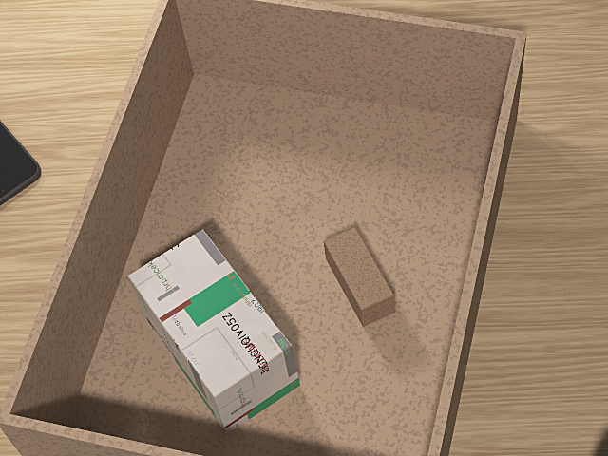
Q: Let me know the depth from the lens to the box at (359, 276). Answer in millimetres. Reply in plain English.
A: 1007 millimeters, roughly.
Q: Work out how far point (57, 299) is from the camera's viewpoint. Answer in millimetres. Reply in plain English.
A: 929 millimeters, roughly.
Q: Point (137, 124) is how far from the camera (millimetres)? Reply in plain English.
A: Depth: 1033 millimeters.
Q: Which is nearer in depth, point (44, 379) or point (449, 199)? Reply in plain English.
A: Closer: point (44, 379)
